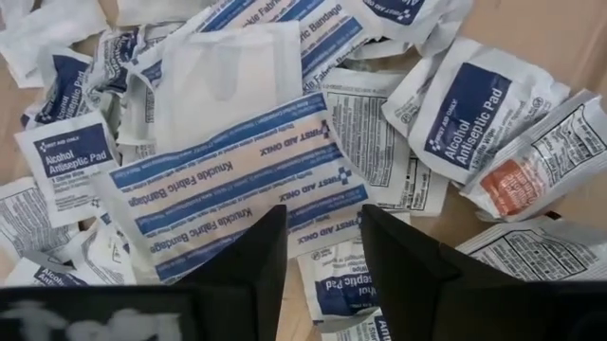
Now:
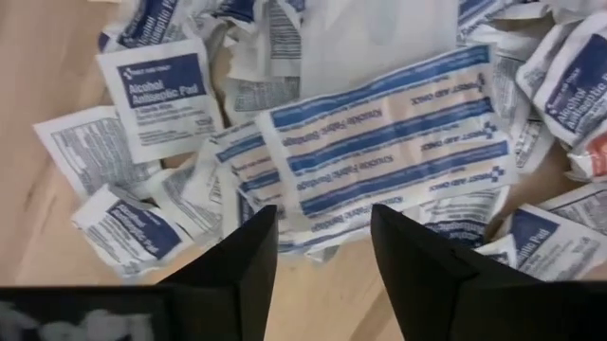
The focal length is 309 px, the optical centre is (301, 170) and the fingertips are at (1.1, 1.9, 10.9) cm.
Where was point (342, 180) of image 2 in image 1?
[201, 239]
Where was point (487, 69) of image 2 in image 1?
[327, 116]
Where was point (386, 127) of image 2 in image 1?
[239, 179]
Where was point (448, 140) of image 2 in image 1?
[305, 189]
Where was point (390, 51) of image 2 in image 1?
[233, 106]
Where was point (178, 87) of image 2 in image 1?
[89, 155]
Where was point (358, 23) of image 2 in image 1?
[203, 82]
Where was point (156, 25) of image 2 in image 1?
[70, 102]
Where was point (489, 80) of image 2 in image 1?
[331, 126]
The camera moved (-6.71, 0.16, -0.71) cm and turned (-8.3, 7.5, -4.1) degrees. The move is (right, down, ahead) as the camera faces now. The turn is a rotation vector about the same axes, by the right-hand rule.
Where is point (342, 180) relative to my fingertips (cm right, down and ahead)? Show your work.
Same point in image 1: (201, 239)
Lens distortion: small
Without the rotation = (201, 239) rotated by (8.3, -7.5, 4.1) degrees = (153, 187)
Shift in x = 153 − 342 = -189 px
Pixels from centre = 153 − 301 = -148 px
Depth = (focal length × move right − pixels from centre × move ahead) / shift = (309 × (-6.71) − (-148) × (-0.71)) / (-189) = (-2073.39 − 105.08) / (-189) = -2178.47 / (-189) = 11.5 cm
Right of the camera = (x − centre x) × depth / focal length = (342 − 301) × 11.5 / 309 = 1.5 cm
Down from the camera = (y − centre y) × depth / focal length = (180 − 170) × 11.5 / 309 = 0.4 cm
From the fingertips = (right, down, depth) − fingertips = (1.5, 0.4, 11.5) − (1.1, 1.9, 10.9) = (0.4, -1.5, 0.6) cm
Between the fingers? maybe
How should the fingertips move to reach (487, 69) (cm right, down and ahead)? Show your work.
Same point in image 1: (327, 116)
Lens distortion: small
Without the rotation = (327, 116) rotated by (8.3, -7.5, 4.1) degrees = (292, 69)
Shift in x = 292 − 487 = -195 px
Pixels from centre = 292 − 301 = -9 px
Depth = (focal length × move right − pixels from centre × move ahead) / shift = (309 × (-6.71) − (-9) × (-0.71)) / (-195) = (-2073.39 − 6.39) / (-195) = -2079.78 / (-195) = 10.7 cm
Right of the camera = (x − centre x) × depth / focal length = (487 − 301) × 10.7 / 309 = 6.4 cm
Down from the camera = (y − centre y) × depth / focal length = (69 − 170) × 10.7 / 309 = -3.5 cm
From the fingertips = (right, down, depth) − fingertips = (6.4, -3.5, 10.7) − (1.1, 1.9, 10.9) = (5.3, -5.4, -0.2) cm
Between the fingers? no
